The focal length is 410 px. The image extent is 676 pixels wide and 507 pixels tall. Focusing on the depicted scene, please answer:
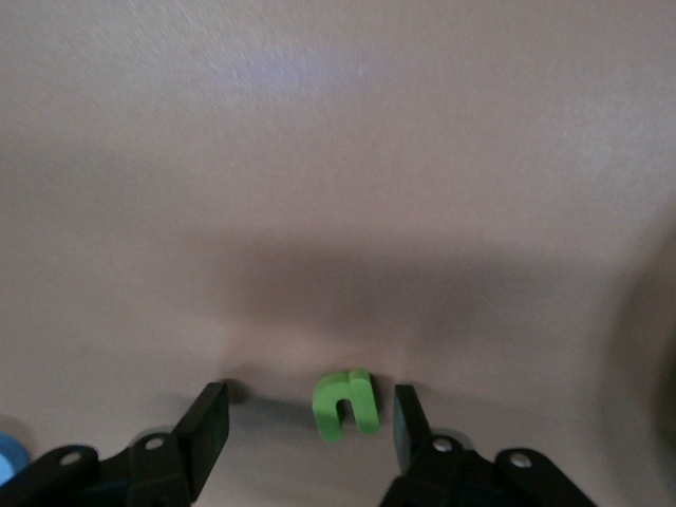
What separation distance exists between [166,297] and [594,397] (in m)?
0.168

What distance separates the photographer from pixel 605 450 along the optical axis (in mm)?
163

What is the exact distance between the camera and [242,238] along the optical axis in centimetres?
14.4

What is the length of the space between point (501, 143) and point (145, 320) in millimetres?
141

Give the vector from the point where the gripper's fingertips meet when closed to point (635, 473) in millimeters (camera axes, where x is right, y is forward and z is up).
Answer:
(131, 1, -29)

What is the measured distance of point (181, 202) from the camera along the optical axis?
14.0 centimetres

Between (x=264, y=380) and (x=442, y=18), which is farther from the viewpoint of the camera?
(x=264, y=380)

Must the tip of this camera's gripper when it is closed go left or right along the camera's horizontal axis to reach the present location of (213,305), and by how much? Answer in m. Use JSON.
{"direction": "left", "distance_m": 0.035}

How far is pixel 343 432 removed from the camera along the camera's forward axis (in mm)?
160

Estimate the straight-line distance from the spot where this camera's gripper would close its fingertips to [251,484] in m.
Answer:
0.041

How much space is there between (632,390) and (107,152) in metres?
0.212

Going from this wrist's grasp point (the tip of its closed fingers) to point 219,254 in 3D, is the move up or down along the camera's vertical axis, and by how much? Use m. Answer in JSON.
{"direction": "up", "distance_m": 0.060}

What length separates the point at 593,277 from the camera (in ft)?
0.489

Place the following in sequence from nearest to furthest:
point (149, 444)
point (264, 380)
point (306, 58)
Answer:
point (149, 444) < point (306, 58) < point (264, 380)

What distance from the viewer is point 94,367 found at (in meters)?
0.152

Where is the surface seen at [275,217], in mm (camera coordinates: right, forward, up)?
(-23, 142, 13)

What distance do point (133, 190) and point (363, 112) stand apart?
0.083 m

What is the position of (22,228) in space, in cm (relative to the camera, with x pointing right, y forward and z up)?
(-11.1, 14.1, 0.9)

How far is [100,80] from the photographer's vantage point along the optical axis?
132 mm

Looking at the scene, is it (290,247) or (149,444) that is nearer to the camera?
(149,444)

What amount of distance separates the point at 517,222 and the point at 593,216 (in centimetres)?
2.8

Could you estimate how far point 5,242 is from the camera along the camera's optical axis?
142 millimetres

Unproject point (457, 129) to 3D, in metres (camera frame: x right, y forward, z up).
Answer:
(0.040, 0.138, 0.043)

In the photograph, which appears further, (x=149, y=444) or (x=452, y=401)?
(x=452, y=401)

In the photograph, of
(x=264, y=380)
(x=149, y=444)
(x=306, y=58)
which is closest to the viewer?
(x=149, y=444)

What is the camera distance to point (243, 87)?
0.133 meters

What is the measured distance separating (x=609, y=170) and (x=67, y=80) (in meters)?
0.186
